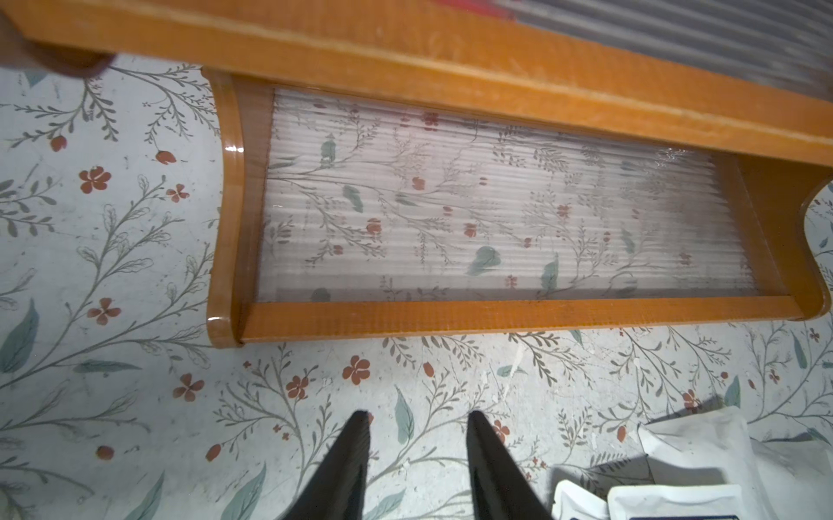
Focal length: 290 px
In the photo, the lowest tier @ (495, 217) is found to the right of the gripper.
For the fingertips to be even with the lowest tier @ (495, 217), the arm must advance 17 centimetres.
